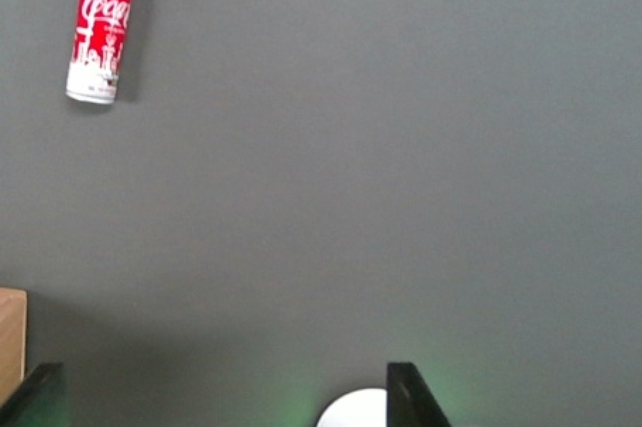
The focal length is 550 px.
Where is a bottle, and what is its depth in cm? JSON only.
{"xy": [102, 20], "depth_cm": 55.6}
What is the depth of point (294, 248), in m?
0.666
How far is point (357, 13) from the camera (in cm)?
60.5
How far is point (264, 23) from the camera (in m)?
0.605
